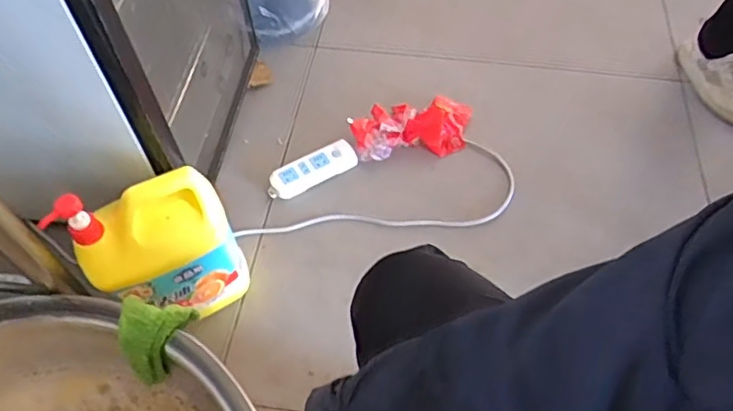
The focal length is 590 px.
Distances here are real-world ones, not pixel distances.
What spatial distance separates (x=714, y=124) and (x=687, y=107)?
0.055 m

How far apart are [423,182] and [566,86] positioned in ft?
1.168

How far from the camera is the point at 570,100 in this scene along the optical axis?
115.9 cm

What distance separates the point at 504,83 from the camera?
117.2 centimetres

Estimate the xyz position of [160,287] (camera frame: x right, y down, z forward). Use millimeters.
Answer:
(-276, 110, 795)

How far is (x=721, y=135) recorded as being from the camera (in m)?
1.088

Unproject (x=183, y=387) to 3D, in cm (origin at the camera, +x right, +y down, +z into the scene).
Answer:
(-24.0, 23.9, 77.8)

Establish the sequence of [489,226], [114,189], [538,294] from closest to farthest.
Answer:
[538,294], [114,189], [489,226]

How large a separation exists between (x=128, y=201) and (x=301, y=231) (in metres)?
0.325

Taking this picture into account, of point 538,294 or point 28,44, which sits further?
point 28,44

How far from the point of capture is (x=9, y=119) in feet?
2.533

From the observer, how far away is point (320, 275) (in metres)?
0.974

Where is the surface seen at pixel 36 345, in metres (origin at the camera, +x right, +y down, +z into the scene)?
(-0.435, 0.185, 0.783)

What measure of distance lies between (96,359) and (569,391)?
2.238ft

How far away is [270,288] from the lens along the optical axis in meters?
0.958

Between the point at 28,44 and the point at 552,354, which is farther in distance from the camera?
the point at 28,44

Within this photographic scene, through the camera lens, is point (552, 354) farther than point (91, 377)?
No

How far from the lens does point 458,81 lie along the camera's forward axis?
3.951 feet

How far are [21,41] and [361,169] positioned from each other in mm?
560

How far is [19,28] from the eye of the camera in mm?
651

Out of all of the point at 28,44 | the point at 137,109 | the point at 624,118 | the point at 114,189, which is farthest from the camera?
the point at 624,118

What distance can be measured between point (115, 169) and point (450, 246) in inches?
21.18

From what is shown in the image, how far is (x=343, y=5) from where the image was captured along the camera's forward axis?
169.7cm
